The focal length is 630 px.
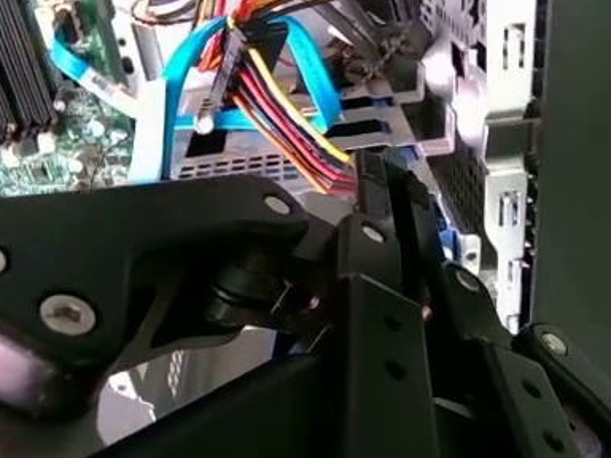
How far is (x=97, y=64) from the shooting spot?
309mm

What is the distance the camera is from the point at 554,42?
0.15 meters

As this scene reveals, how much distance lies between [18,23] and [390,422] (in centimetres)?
28.5

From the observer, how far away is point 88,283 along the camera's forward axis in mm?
77

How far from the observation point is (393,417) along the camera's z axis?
0.247 ft

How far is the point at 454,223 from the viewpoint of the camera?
205mm

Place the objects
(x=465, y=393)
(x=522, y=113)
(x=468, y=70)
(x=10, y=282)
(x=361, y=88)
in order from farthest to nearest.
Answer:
(x=361, y=88)
(x=468, y=70)
(x=522, y=113)
(x=465, y=393)
(x=10, y=282)

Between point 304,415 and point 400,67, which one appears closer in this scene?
point 304,415

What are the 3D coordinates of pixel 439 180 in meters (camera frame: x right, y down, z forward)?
(0.049, -0.018, 0.228)

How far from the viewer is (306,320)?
11.0 centimetres

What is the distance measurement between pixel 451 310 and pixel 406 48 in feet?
0.60

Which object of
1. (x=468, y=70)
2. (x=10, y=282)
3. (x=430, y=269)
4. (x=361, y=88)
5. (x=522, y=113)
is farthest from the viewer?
(x=361, y=88)

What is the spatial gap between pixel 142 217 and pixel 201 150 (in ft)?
0.55

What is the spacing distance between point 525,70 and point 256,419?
12.4 cm

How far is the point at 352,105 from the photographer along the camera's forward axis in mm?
284

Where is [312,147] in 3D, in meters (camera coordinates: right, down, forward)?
(0.002, -0.021, 0.162)

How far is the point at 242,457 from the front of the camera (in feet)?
0.23

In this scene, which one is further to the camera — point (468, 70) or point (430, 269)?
point (468, 70)

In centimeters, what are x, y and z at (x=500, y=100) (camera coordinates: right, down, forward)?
(5.2, -3.4, 16.6)

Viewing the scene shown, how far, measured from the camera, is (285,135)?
162mm

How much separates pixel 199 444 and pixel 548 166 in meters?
0.14

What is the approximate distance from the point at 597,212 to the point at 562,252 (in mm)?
16

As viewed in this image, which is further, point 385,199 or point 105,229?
point 385,199
